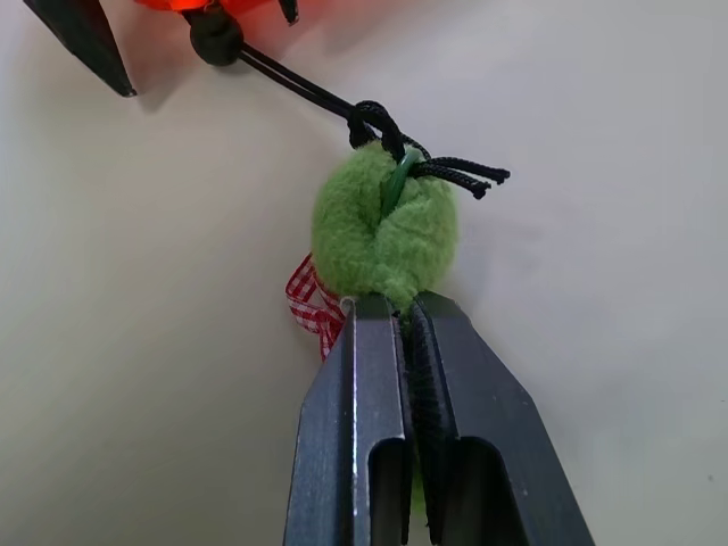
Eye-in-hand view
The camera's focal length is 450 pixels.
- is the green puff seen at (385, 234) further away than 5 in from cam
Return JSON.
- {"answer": false}
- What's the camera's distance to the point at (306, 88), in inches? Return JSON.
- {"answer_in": 5.6}
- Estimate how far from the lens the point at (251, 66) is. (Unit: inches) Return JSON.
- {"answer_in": 5.8}
